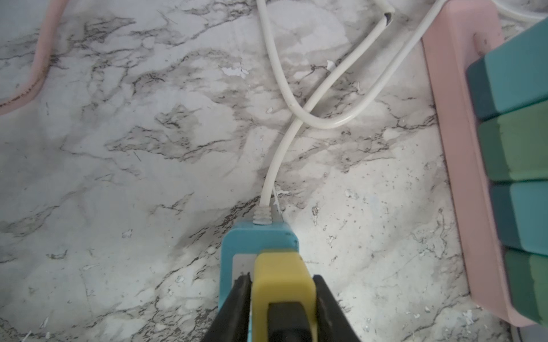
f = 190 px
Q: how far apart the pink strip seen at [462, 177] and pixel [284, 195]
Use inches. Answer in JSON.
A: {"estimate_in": 5.6}
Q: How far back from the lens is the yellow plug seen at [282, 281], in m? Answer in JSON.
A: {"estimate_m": 0.074}
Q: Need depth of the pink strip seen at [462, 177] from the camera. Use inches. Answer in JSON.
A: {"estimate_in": 6.0}
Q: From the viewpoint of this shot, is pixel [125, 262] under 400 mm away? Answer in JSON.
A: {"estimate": true}
